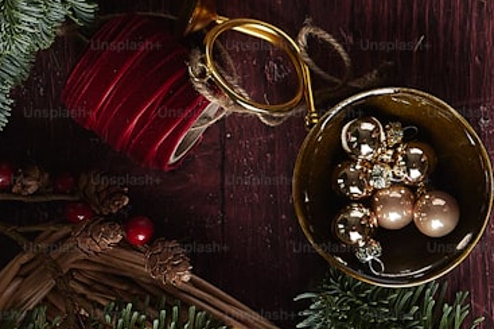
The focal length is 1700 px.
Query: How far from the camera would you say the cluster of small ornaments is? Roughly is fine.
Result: Along the camera's viewing axis, the cluster of small ornaments is 81cm out.
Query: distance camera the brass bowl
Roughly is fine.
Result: The distance between the camera and the brass bowl comes out to 83cm.
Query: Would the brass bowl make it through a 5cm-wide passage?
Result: No
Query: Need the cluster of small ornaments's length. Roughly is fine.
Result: Measured end to end, the cluster of small ornaments is approximately 7cm.
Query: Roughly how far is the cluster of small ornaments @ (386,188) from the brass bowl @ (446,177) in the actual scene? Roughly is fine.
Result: Going straight from the cluster of small ornaments @ (386,188) to the brass bowl @ (446,177) covers 3cm.
